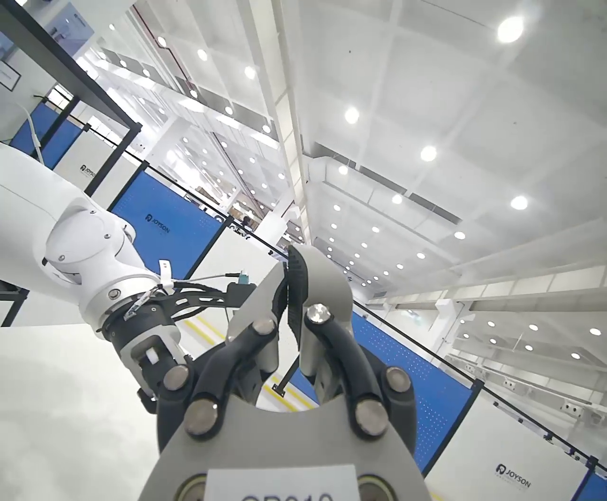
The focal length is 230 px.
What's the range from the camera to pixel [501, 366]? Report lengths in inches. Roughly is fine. about 196 in
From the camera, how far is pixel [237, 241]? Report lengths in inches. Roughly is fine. about 84 in
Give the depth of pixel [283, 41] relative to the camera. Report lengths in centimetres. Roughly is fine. about 259 cm
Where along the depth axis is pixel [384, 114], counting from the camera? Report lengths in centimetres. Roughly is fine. about 285 cm
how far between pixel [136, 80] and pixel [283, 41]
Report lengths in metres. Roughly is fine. about 3.46 m
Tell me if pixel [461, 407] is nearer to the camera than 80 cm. nope
